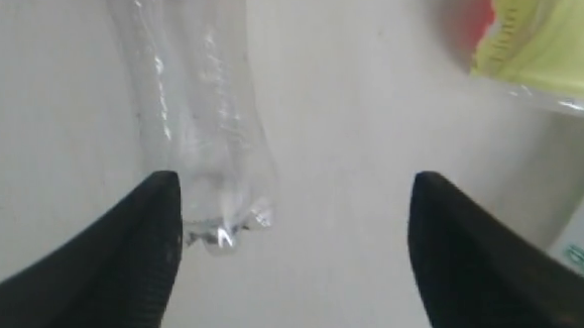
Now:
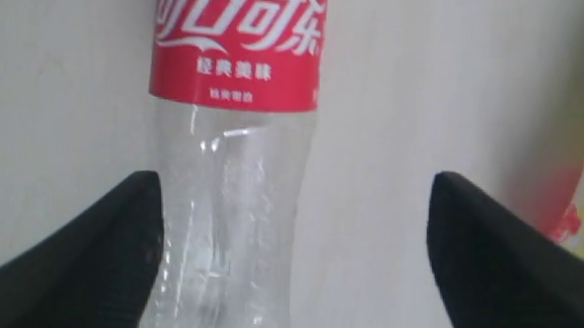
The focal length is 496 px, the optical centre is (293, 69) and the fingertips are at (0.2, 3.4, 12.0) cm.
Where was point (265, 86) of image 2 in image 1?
out of view
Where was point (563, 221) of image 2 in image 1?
[485, 24]
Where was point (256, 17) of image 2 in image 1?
out of view
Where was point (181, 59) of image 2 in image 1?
out of view
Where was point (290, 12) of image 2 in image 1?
out of view
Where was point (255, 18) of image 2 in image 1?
out of view
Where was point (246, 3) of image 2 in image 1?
out of view
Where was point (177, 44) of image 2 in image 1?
out of view
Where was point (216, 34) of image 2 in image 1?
out of view
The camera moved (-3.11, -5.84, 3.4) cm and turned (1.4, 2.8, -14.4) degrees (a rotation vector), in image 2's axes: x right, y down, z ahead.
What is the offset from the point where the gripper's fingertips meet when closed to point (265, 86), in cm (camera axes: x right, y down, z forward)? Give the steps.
Match in image 1: out of view, so can't triangulate
Depth ≈ 15.5 cm
Right of the camera = (x - centre x) × depth / focal length = (265 - 293) × 15.5 / 496 = -0.9 cm
Down from the camera = (y - centre y) × depth / focal length = (86 - 69) × 15.5 / 496 = 0.5 cm
From the fingertips = (right, down, depth) - fingertips = (-0.9, 0.5, 15.5) - (0.2, 3.4, 12.0) = (-1.1, -2.9, 3.5) cm
Between the fingers? no
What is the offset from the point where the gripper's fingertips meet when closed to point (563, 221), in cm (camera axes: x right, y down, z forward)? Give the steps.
Match in image 1: (485, 24)
Lens distortion: small
Without the rotation = (485, 24) rotated by (-1.4, -2.8, 14.4) degrees = (461, 82)
Parallax in y = 82 - 221 = -139 px
Pixels from centre = 82 - 69 = 13 px
Depth = (focal length × move down - pixels from centre × move ahead) / parallax = (496 × (-5.84) - 13 × 3.4) / (-139) = (-2896.64 - 44.2) / (-139) = -2940.84 / (-139) = 21.2 cm
Right of the camera ≈ 11.4 cm
Down from the camera ≈ 6.4 cm
From the fingertips = (right, down, depth) - fingertips = (11.4, 6.4, 21.2) - (0.2, 3.4, 12.0) = (11.2, 3.0, 9.2) cm
Between the fingers? no
